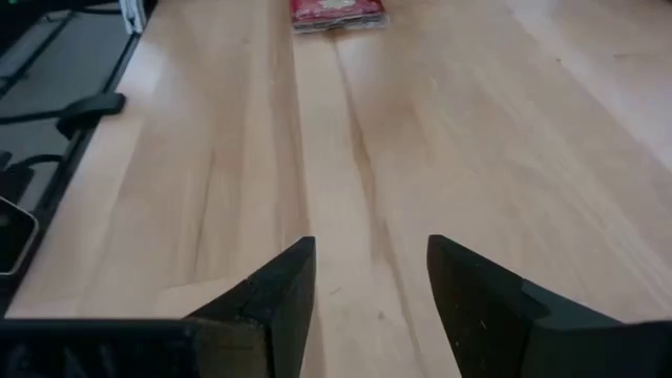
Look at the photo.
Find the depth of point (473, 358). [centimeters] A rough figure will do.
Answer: The depth is 8 centimeters.
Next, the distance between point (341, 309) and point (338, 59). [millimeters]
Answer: Approximately 245 millimeters.
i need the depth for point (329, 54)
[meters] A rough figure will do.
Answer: About 0.34 meters.
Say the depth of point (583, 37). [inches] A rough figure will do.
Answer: I'd say 13 inches.
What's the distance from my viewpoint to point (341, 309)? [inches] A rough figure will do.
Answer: 7 inches from the camera.
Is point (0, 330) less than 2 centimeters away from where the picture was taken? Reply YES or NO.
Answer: NO
